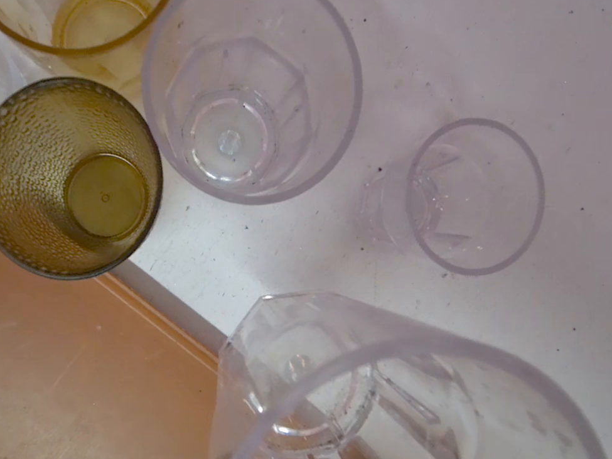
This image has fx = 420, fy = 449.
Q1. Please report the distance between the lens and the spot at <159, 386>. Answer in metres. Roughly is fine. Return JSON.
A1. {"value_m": 0.23}

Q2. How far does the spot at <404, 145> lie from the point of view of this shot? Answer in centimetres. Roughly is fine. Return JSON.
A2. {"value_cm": 27}

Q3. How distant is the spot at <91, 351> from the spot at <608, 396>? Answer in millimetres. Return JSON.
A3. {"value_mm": 318}

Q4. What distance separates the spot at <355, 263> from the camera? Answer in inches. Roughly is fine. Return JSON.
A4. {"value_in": 10}

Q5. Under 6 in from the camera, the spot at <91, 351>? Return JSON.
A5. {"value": false}

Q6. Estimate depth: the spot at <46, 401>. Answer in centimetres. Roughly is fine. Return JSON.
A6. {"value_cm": 21}

